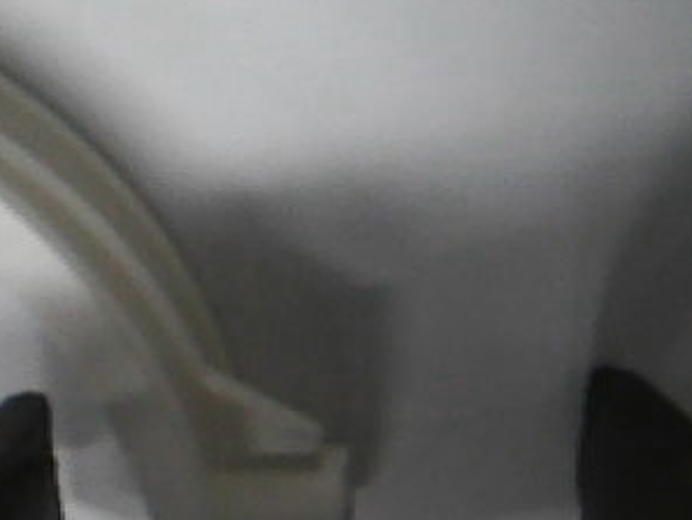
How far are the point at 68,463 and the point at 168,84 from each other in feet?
0.15

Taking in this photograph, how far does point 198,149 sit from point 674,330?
0.173 feet

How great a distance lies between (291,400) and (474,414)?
2.0 cm

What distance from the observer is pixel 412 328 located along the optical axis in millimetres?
122

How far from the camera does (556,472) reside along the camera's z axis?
5.08 inches

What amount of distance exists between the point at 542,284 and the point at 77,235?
48 millimetres

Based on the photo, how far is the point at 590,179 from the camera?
0.375 ft

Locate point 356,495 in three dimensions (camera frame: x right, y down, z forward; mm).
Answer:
(1, 26, 132)

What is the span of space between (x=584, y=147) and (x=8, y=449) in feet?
0.20

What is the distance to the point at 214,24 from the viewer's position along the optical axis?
0.359 feet

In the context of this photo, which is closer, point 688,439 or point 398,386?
point 688,439

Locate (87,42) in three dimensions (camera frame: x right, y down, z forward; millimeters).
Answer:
(-26, -21, 111)

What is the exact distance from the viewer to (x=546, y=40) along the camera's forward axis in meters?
0.11

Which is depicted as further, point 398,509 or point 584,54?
point 398,509

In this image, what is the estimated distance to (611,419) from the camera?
0.355 feet

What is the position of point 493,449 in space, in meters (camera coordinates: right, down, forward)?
(0.016, 0.021, 0.128)

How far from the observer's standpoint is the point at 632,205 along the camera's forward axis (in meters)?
0.12

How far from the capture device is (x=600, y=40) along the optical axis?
0.11 m

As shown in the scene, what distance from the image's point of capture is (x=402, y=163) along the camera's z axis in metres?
0.11

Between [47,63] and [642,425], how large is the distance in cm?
6.6
